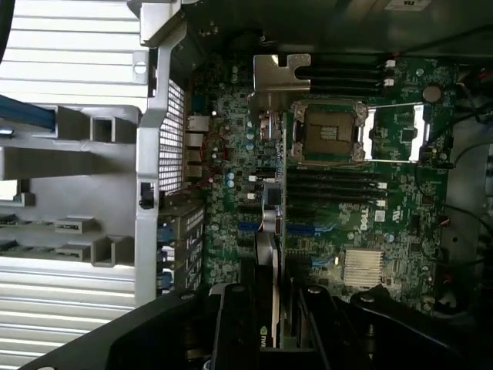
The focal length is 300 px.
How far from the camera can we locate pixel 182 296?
0.10 meters

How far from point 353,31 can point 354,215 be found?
0.646ft

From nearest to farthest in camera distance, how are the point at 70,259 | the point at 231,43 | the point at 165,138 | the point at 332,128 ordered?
the point at 165,138 → the point at 231,43 → the point at 332,128 → the point at 70,259

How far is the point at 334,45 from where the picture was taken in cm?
32.8

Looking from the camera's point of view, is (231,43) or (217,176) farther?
(217,176)

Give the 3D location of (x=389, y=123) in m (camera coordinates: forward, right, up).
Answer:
(0.347, 0.165, 0.075)

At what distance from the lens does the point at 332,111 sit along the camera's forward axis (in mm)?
349

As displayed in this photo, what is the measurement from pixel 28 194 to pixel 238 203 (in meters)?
0.28

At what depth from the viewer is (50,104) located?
0.35m

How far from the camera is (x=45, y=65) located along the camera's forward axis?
39.5 cm

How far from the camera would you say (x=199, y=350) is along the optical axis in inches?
4.03

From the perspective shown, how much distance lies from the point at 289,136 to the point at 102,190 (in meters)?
0.25

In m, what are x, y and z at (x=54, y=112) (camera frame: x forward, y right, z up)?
(0.352, -0.225, 0.089)

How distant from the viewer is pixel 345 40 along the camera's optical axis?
1.028 feet

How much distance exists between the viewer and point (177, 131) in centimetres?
30.7

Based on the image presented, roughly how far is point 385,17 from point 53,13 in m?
0.40

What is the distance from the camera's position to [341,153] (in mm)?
351

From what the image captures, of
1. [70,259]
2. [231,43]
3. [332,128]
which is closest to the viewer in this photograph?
[231,43]

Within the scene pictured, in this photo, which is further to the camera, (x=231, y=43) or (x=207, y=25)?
(x=231, y=43)

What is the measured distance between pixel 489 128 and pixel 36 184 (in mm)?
568

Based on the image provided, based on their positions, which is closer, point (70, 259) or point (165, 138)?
point (165, 138)

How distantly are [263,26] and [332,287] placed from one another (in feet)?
0.98

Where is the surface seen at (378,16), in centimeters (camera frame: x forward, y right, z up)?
(26.0, 11.5, 14.9)
